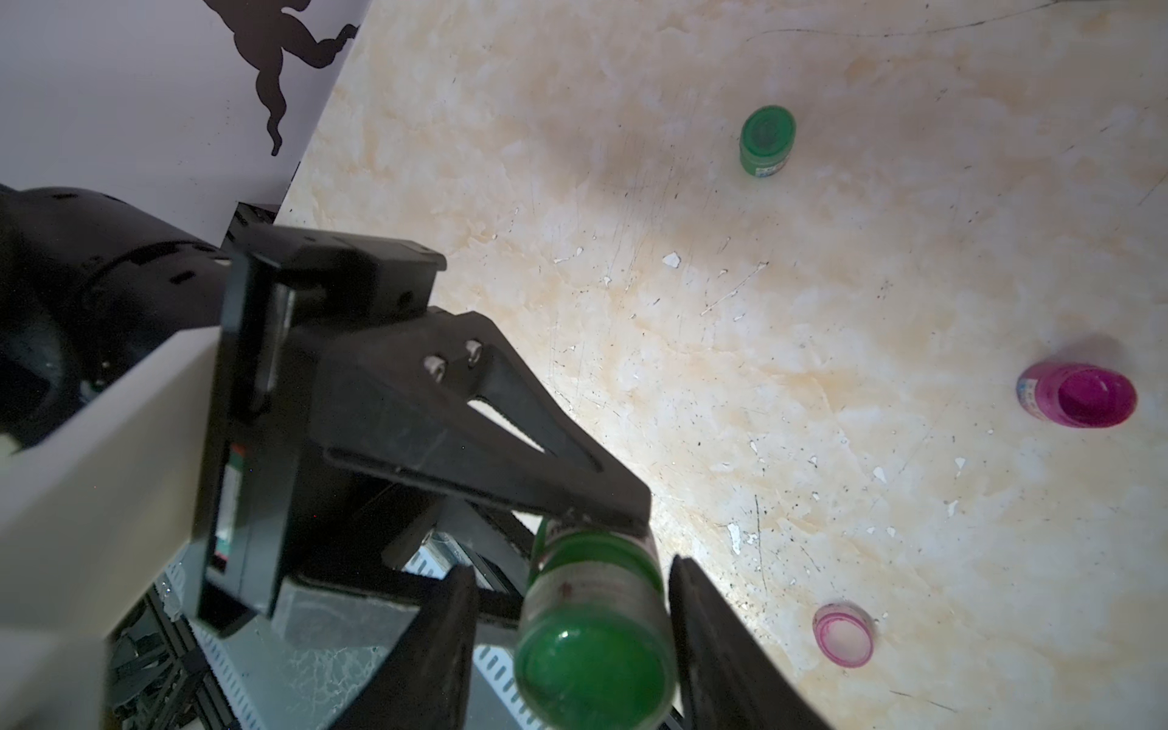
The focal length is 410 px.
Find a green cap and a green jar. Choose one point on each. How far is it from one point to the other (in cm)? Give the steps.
Green cap: pixel (767, 131), depth ≈ 27.0 cm
Green jar: pixel (594, 607), depth ≈ 7.7 cm
Offset in the image plane ≈ 22.0 cm
Depth offset = 27.0 - 7.7 = 19.3 cm
Distance = √(offset in the image plane² + depth offset²) = √(22.0² + 19.3²) = 29.3 cm
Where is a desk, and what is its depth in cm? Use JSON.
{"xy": [632, 316], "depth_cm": 34.1}
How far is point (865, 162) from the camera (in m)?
0.278
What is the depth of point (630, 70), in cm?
34.2
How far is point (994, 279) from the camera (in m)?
0.252
